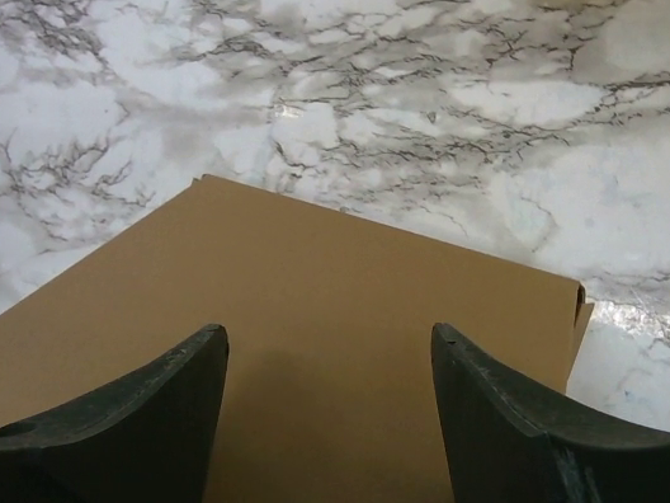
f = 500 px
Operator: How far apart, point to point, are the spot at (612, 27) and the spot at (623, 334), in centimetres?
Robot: Best guess: 15.7 cm.
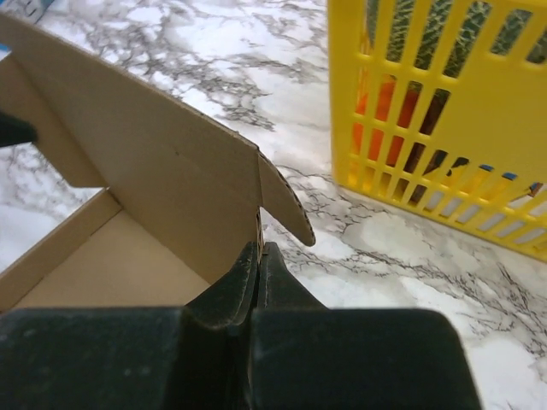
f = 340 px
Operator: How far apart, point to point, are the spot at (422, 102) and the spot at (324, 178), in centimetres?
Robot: Best guess: 15.8 cm.
